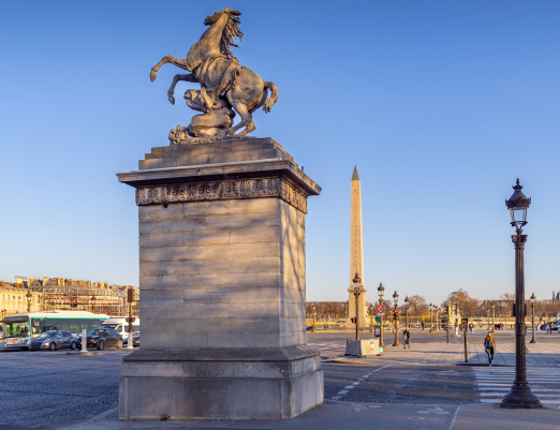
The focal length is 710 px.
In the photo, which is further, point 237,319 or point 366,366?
point 366,366

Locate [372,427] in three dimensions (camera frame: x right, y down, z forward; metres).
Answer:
(1.56, 3.56, 12.04)

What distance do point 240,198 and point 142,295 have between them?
270 cm

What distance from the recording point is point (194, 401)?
13.1 meters

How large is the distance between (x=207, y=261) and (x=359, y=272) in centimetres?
5403

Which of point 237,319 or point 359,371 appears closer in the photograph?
point 237,319

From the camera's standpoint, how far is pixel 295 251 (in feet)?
47.7

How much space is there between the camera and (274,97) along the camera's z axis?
15.1 metres

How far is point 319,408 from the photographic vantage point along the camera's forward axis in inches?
562

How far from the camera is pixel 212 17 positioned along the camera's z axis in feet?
50.2

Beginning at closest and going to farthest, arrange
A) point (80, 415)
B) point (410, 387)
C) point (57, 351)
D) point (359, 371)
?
point (80, 415)
point (410, 387)
point (359, 371)
point (57, 351)

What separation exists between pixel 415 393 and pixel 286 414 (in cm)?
816

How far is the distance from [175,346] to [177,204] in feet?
9.02

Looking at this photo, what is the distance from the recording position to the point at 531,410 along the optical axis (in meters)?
14.2

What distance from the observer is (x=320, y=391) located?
1496 cm

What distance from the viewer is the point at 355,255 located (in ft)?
219

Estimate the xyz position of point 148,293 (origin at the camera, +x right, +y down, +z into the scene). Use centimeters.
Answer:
(-256, 152, 1394)

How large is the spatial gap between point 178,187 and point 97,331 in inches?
1582

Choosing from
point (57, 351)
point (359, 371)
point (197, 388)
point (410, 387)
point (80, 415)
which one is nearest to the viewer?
point (197, 388)

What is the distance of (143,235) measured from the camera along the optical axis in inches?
558

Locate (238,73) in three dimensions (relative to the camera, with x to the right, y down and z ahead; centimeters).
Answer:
(-87, -296, 1487)

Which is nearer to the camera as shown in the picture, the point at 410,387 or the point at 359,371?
the point at 410,387

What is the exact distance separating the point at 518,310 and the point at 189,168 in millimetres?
7571
